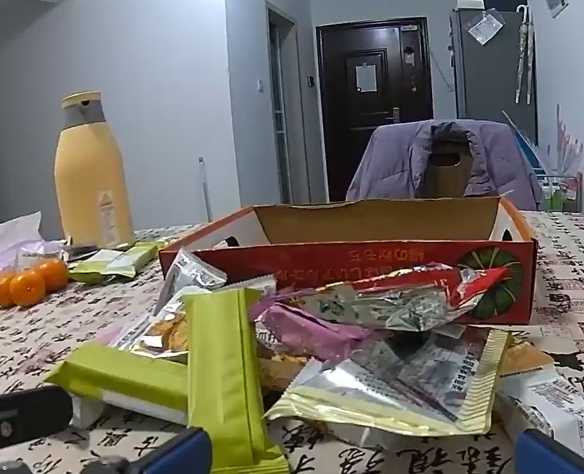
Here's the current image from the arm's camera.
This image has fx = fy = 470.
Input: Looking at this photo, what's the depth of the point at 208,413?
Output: Approx. 0.216m
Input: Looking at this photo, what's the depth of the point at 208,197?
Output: Approx. 3.143m
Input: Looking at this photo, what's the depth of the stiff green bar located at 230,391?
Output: Approx. 0.228m
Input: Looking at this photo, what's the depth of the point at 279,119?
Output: Approx. 4.008m
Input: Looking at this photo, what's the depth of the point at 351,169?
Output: Approx. 5.007m
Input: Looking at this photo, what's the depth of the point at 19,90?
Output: Approx. 3.387m
